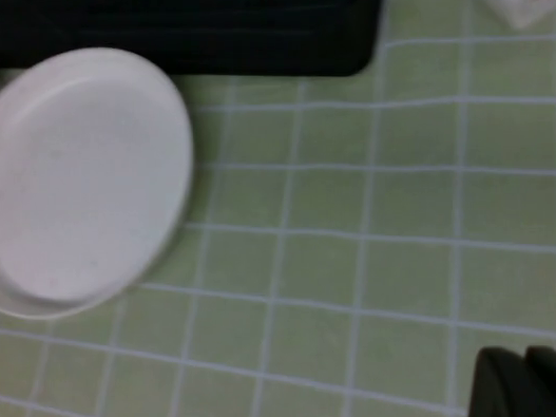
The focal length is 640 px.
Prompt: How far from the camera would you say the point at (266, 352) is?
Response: From the viewpoint of this photo, the point at (266, 352) is 33.6 cm away.

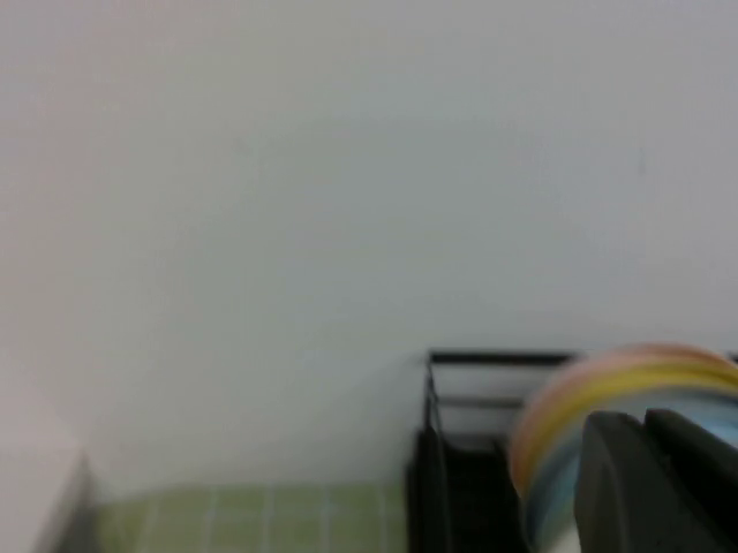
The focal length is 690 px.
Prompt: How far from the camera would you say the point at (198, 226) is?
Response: From the viewpoint of this photo, the point at (198, 226) is 55.3 cm away.

